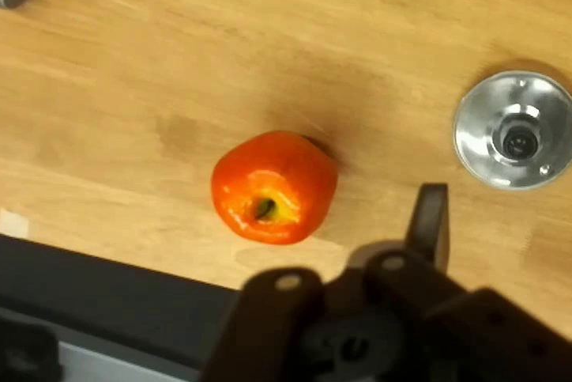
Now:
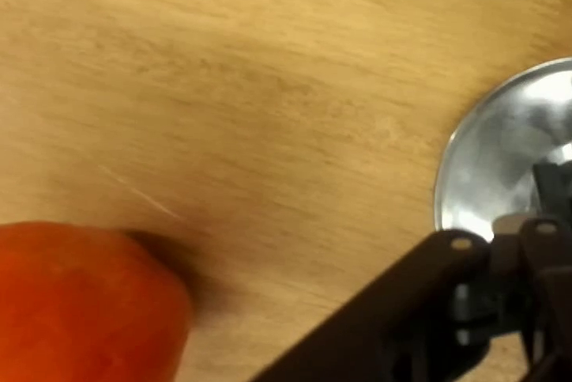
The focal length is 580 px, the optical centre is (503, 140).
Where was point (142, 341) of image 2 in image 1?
[324, 178]
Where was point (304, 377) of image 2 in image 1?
on the gripper
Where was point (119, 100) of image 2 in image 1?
[301, 79]
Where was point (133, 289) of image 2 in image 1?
[319, 159]
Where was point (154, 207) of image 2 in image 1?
[312, 126]
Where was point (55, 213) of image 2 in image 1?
[268, 127]
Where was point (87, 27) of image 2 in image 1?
[289, 49]
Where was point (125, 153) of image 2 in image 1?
[301, 102]
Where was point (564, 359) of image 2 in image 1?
on the gripper
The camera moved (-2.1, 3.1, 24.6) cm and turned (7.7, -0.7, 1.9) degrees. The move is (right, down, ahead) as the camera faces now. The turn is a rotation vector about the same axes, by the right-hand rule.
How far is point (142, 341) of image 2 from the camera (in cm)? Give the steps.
In image 1: (324, 178)
Lens distortion: small
Without the rotation = (324, 178) rotated by (-7.7, 0.7, -1.9) degrees = (331, 263)
Parallax in x = 331 − 142 = 189 px
Pixels from centre = 331 − 503 = -172 px
Depth = (focal length × move right − pixels from centre × move ahead) ÷ parallax = (580 × (-2.1) − (-172) × 24.6) ÷ 189 = (-1218 − (-4231.2)) ÷ 189 = 3013.2 ÷ 189 = 15.9 cm
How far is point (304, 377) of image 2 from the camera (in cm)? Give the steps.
In image 1: it moves with the camera, so can't triangulate
Depth ≈ 8.3 cm
